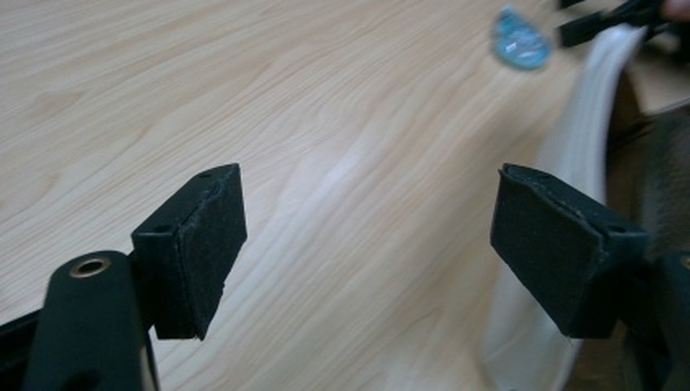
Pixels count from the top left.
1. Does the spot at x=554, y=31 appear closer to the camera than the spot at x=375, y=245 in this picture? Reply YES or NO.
NO.
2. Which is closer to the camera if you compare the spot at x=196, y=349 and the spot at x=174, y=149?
The spot at x=196, y=349.
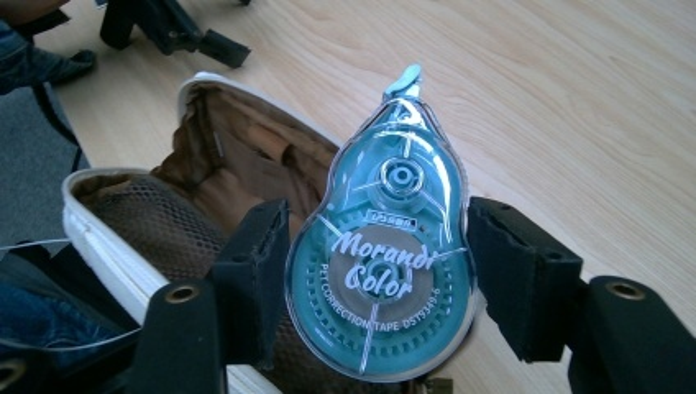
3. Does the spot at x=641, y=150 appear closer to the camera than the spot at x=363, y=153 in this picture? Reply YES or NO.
NO.
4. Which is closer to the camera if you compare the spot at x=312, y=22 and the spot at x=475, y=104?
The spot at x=475, y=104.
